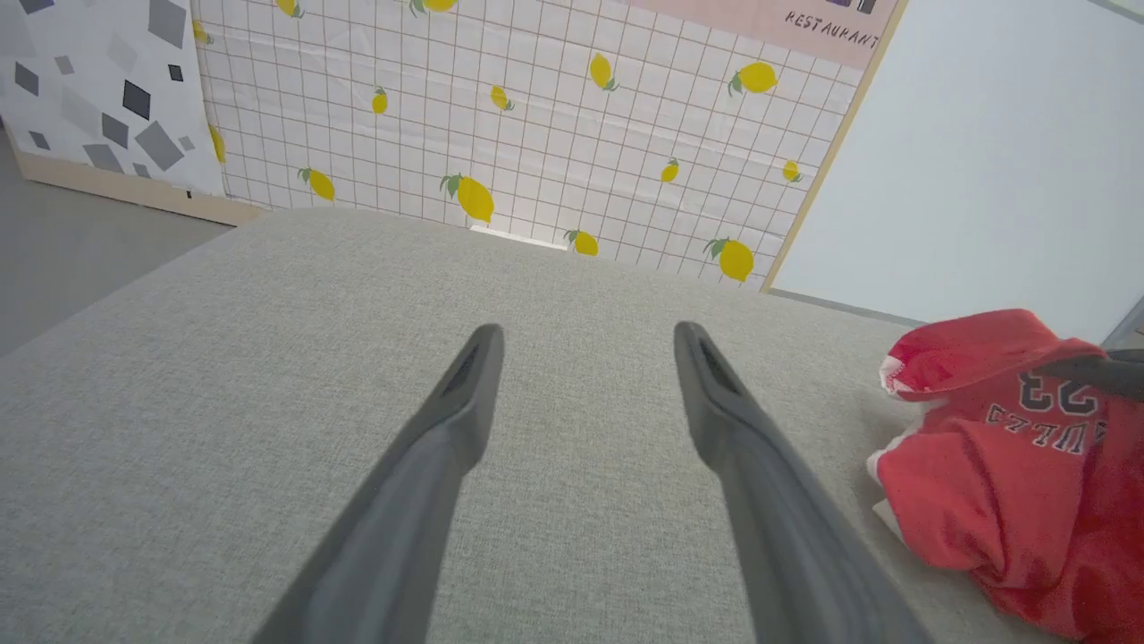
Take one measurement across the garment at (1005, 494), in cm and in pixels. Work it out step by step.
Real size ≈ 16.1 cm
Endpoints: (1005, 310), (1005, 610)
Apparent size = 610 - 310 = 300 px
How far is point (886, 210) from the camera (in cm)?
104.1
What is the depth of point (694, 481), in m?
0.237
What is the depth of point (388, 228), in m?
0.430
